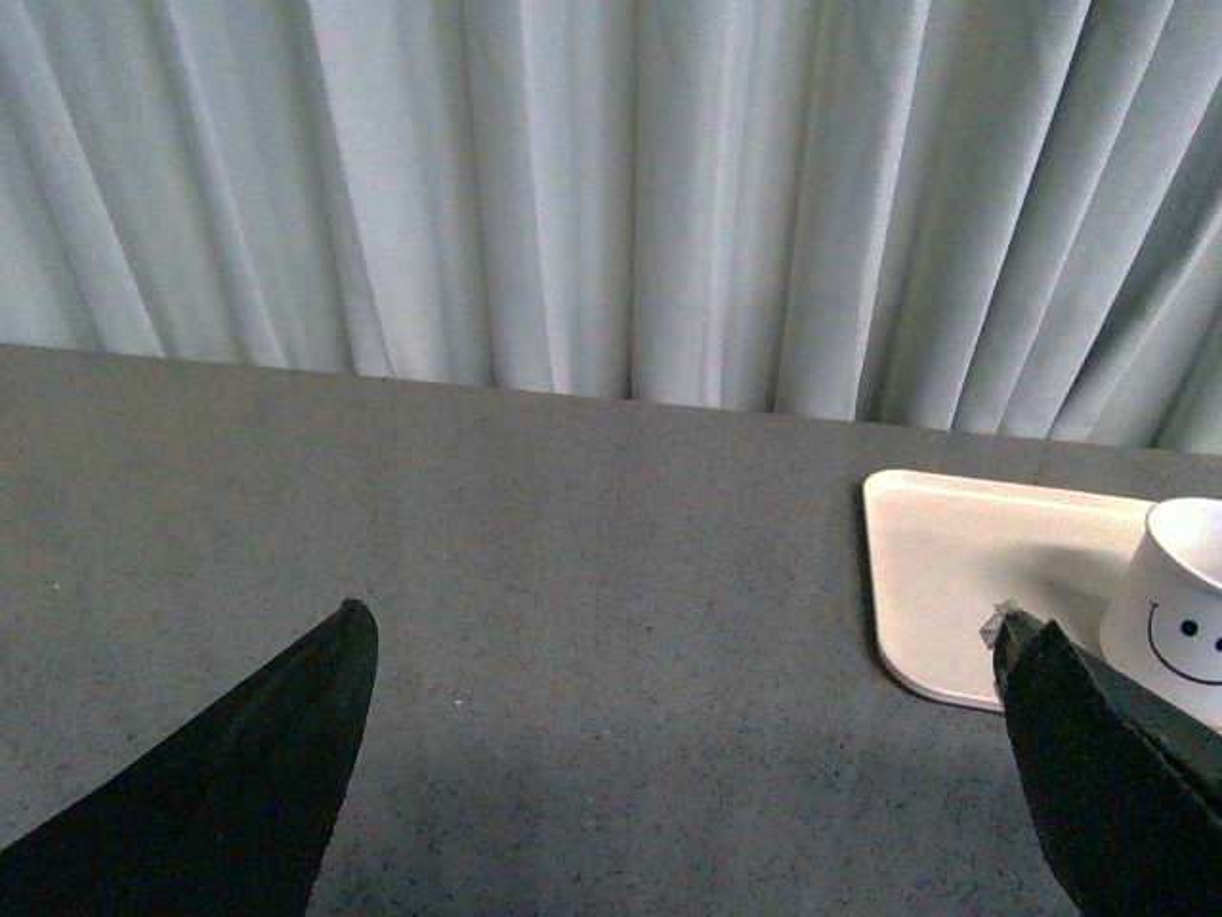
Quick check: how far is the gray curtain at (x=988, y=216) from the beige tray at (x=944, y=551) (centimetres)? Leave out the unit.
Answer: 25.2
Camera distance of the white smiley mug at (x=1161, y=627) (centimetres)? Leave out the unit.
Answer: 39.0
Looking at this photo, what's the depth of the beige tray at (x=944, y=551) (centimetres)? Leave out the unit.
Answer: 51.8
